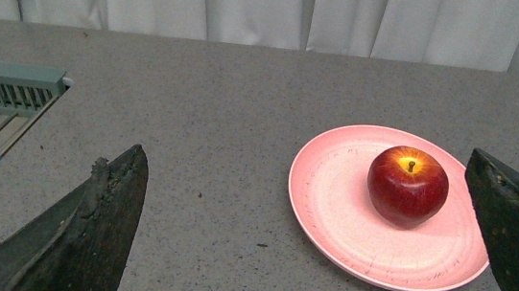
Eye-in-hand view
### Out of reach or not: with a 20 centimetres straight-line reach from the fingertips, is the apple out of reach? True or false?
True

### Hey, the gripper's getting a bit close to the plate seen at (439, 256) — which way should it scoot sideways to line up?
Right

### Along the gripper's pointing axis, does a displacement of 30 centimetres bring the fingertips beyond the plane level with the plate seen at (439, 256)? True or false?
True

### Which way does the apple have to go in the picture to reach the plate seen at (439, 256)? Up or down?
Down

